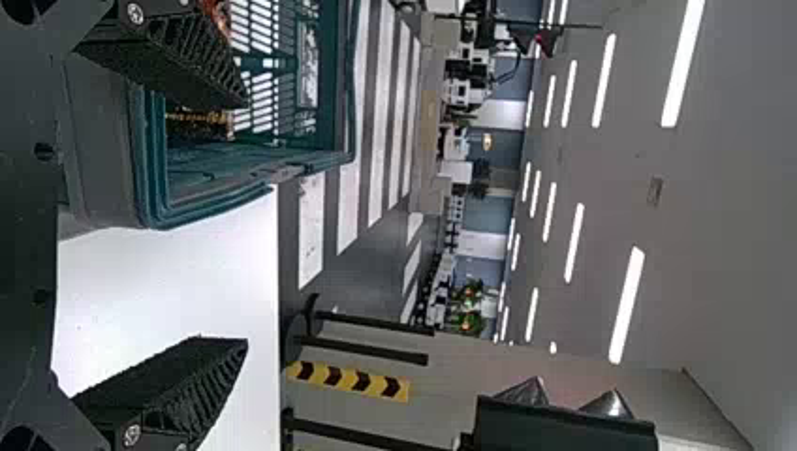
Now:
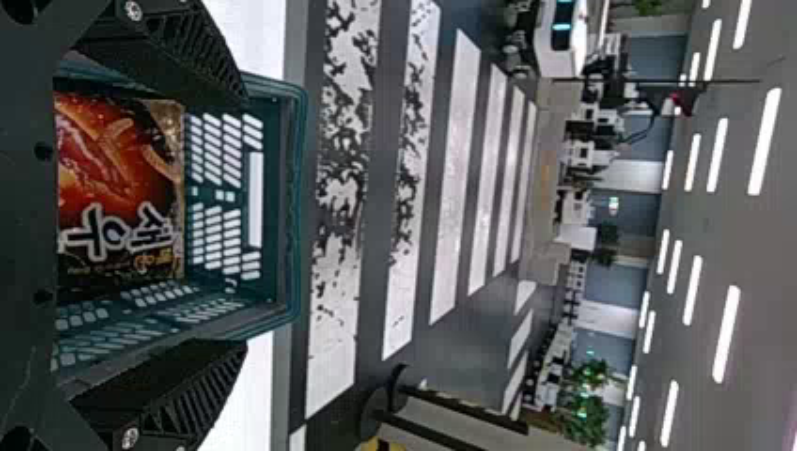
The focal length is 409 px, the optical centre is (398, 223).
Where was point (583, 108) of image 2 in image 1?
[461, 46]
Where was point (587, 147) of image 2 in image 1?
[464, 85]
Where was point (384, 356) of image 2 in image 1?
[300, 285]
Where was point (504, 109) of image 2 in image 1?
[393, 44]
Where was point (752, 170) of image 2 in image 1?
[595, 106]
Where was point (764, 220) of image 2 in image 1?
[602, 148]
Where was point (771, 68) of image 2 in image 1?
[612, 16]
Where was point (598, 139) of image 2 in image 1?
[473, 79]
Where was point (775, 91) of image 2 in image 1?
[611, 37]
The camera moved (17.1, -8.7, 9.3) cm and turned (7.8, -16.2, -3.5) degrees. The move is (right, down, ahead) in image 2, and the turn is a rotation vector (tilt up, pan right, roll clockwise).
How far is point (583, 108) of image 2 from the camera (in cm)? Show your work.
Match in image 1: (461, 46)
Lens distortion: small
With the camera's turn undone = (461, 46) rotated by (-7.8, 16.2, 3.5) degrees = (592, 104)
Parallax in x = 592 - 583 = 9 px, too small to triangulate
Estimated depth ≈ 807.5 cm
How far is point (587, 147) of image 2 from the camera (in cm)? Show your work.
Match in image 1: (464, 85)
Lens distortion: small
With the camera's turn undone = (464, 85) rotated by (-7.8, 16.2, 3.5) degrees = (594, 143)
Parallax in x = 594 - 587 = 7 px, too small to triangulate
Estimated depth ≈ 812.6 cm
